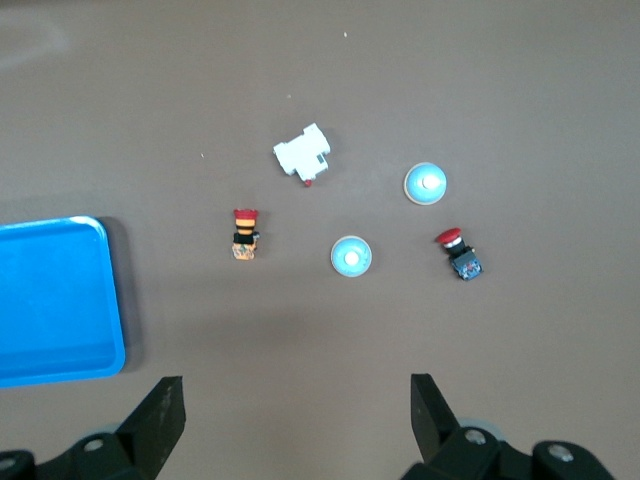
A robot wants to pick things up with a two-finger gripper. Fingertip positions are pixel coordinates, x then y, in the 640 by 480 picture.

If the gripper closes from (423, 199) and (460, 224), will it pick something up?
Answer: No

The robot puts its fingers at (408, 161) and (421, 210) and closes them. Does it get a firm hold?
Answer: No

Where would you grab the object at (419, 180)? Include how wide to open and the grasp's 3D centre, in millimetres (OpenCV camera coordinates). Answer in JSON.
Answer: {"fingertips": [[419, 159], [434, 207]], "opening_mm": 78, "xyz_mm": [163, -90, 602]}

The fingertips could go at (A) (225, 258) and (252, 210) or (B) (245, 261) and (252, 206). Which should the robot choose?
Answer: B

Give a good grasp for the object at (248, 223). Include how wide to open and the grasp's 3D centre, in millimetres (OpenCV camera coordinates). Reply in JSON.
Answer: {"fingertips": [[231, 233], [266, 235]], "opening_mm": 57, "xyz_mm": [-117, -12, 617]}

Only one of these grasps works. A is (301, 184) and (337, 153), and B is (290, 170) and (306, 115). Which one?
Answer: A

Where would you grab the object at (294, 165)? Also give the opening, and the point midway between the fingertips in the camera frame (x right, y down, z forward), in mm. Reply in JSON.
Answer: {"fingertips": [[283, 174], [332, 143]], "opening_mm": 90, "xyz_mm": [-23, -129, 603]}

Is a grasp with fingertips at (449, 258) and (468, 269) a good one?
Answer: No

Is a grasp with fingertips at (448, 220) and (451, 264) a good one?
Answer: No

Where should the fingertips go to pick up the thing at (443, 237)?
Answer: [[441, 262], [474, 245]]

